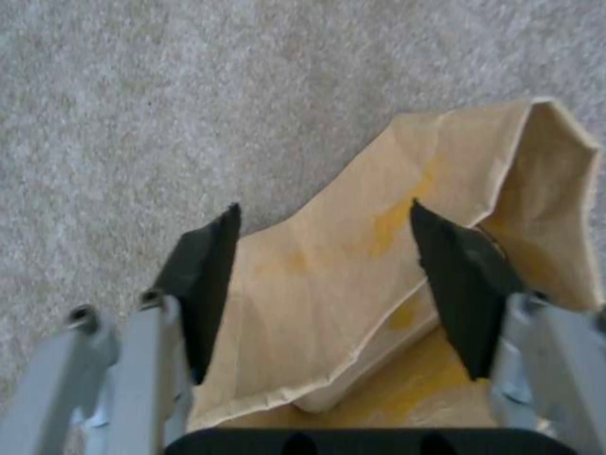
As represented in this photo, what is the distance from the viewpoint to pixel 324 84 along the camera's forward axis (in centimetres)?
18.1

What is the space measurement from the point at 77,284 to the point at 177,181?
91 millimetres

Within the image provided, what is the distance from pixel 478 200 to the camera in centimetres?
11.8

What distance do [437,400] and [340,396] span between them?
0.186ft

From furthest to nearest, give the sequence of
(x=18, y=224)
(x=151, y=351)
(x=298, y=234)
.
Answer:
1. (x=18, y=224)
2. (x=298, y=234)
3. (x=151, y=351)

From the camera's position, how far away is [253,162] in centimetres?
19.0

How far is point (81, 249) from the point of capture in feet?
0.676

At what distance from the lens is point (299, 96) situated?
0.601ft

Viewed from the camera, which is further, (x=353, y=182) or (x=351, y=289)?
(x=353, y=182)

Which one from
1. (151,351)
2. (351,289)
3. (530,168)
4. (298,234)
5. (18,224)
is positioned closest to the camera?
(151,351)

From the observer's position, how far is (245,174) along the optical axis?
0.627 feet

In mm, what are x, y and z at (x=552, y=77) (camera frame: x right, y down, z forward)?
(138, -62, 169)

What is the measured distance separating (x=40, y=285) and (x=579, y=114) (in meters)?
0.347

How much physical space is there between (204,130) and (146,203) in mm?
53

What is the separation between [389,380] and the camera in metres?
0.163

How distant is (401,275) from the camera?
13.5 cm

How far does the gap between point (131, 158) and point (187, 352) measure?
15.3 cm

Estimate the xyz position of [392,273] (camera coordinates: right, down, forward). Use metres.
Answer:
(0.040, 0.016, 0.139)

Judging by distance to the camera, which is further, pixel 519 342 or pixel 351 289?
pixel 351 289

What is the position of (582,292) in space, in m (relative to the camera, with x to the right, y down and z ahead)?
(0.099, 0.018, 0.108)

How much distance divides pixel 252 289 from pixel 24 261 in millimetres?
173

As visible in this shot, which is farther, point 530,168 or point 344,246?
point 344,246

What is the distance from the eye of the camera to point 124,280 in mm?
206
